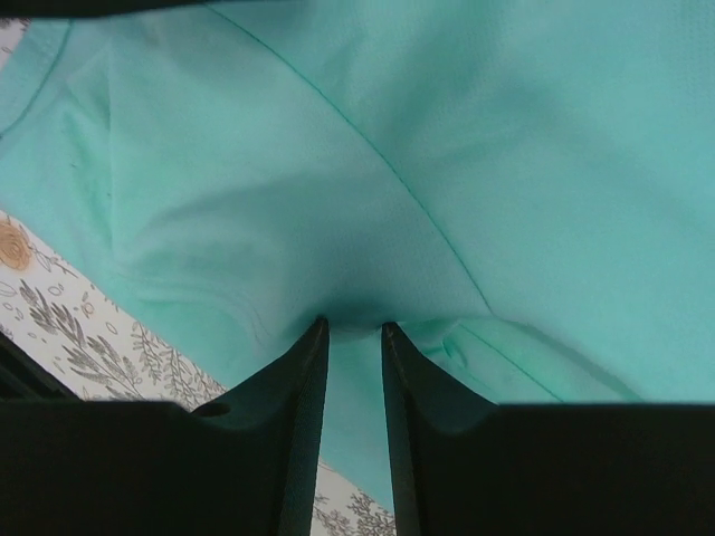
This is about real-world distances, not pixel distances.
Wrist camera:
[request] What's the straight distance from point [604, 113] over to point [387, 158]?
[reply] 6.7 cm
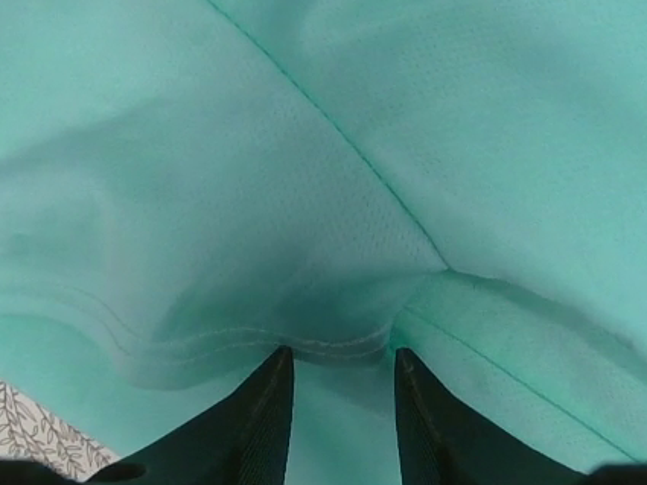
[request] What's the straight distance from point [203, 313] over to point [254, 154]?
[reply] 4.6 cm
